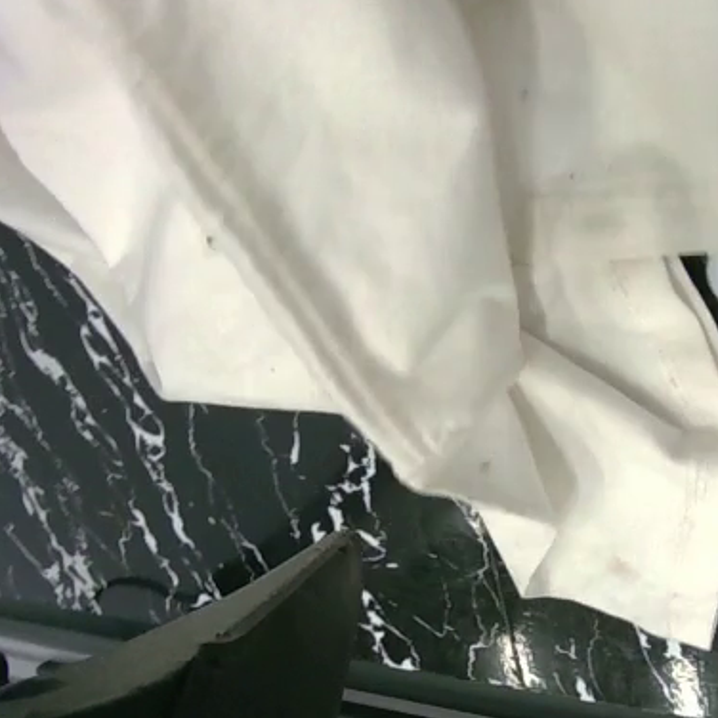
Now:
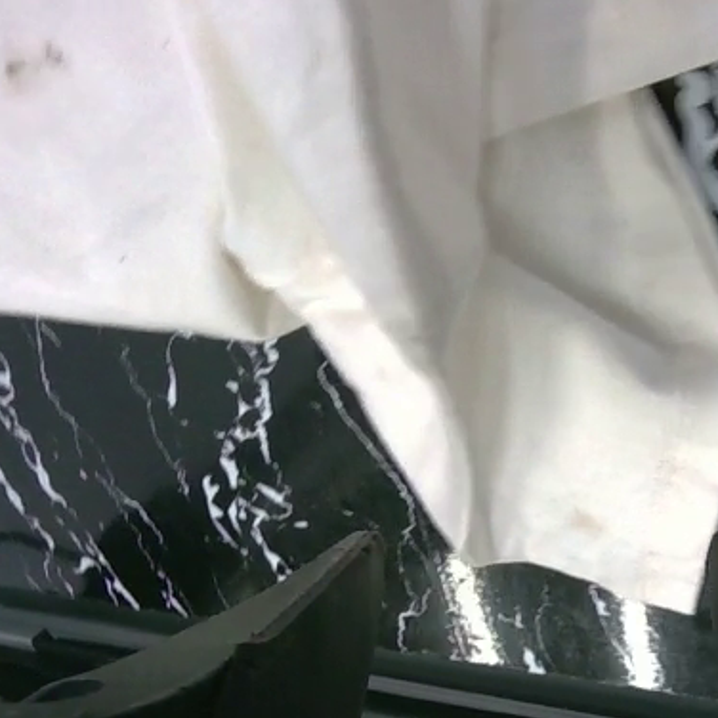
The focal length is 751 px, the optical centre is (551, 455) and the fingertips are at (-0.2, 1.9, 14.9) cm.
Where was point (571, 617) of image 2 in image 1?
[618, 649]
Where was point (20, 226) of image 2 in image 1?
[207, 344]
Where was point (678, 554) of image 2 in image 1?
[698, 596]
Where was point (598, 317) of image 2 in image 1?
[631, 406]
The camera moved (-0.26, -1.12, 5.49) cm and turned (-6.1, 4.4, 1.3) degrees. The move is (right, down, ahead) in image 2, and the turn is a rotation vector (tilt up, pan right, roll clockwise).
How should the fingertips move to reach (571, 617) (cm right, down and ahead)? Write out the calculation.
In image 1: (618, 649)
Lens distortion: small
Corrected for the turn = (618, 649) rotated by (6.1, -4.4, -1.3) degrees = (563, 564)
Parallax in y = 564 - 617 = -53 px
Pixels from centre = 564 - 455 = 109 px
Depth = (focal length · move down - pixels from centre · move ahead) / parallax = (751 · (-1.12) - 109 · 5.49) / (-53) = (-841.12 - 598.41) / (-53) = -1439.53 / (-53) = 27.2 cm
Right of the camera = (x - centre x) · depth / focal length = (571 - 551) · 27.2 / 751 = 0.7 cm
Down from the camera = (y - centre y) · depth / focal length = (617 - 455) · 27.2 / 751 = 5.9 cm
Offset = (right, down, depth) - fingertips = (0.7, 5.9, 27.2) - (-0.2, 1.9, 14.9) = (0.9, 4.0, 12.3) cm
If I closed now, would that point be between the fingertips? no
